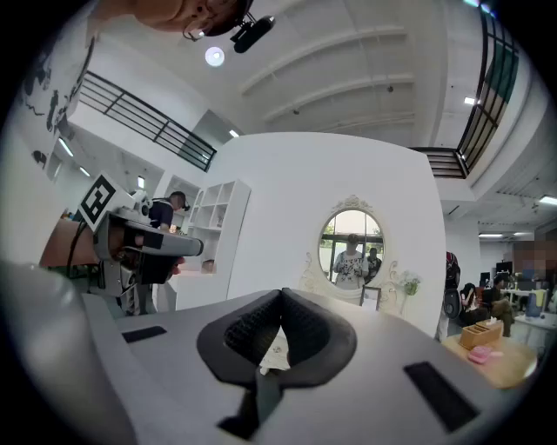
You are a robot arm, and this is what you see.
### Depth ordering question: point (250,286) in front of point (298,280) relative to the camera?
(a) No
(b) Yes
(a) No

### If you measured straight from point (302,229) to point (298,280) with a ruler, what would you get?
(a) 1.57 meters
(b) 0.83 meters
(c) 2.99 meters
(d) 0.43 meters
(d) 0.43 meters

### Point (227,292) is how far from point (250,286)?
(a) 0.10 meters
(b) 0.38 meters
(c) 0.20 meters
(b) 0.38 meters

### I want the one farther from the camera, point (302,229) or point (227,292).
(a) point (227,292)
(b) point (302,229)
(a) point (227,292)

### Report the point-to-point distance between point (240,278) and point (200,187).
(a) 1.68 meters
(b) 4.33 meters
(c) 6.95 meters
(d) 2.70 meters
(d) 2.70 meters

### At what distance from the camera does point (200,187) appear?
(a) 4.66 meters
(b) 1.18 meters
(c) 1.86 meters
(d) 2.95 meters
(d) 2.95 meters

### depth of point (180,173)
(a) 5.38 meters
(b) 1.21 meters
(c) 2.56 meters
(c) 2.56 meters

